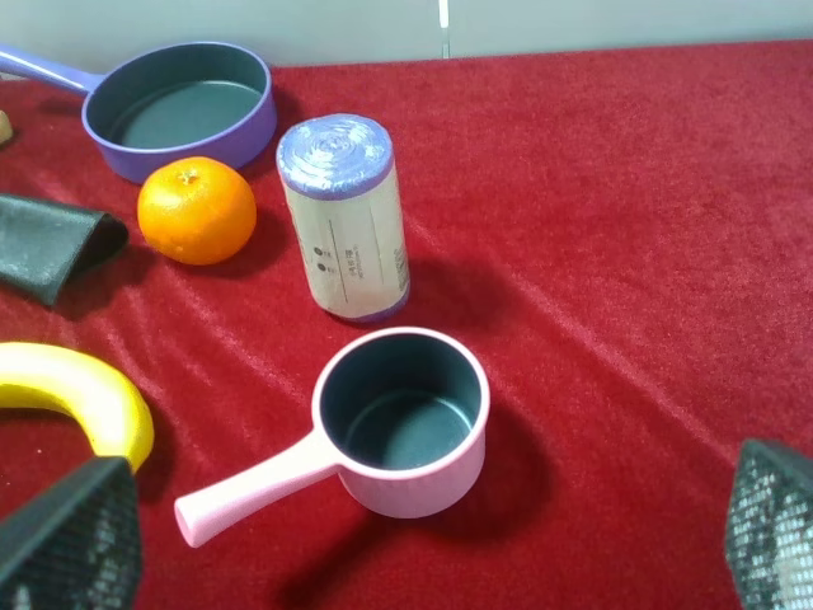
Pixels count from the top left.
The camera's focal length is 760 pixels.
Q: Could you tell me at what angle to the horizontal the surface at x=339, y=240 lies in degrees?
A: 90 degrees
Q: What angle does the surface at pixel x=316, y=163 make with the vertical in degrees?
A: 86 degrees
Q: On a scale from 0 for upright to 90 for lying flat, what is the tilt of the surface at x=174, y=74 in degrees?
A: 14 degrees
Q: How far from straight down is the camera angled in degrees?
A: 41 degrees
